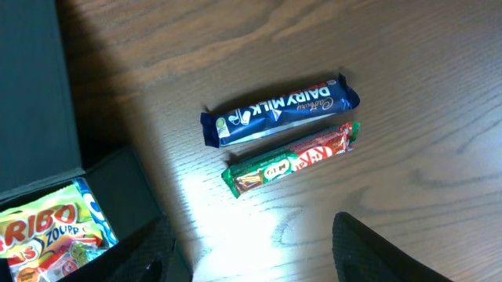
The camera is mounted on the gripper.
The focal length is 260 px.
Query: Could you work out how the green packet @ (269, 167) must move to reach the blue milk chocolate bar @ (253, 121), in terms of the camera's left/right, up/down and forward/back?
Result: 1.6 cm to the left, then 4.3 cm up, then 1.6 cm back
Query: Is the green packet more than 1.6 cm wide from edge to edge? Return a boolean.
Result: true
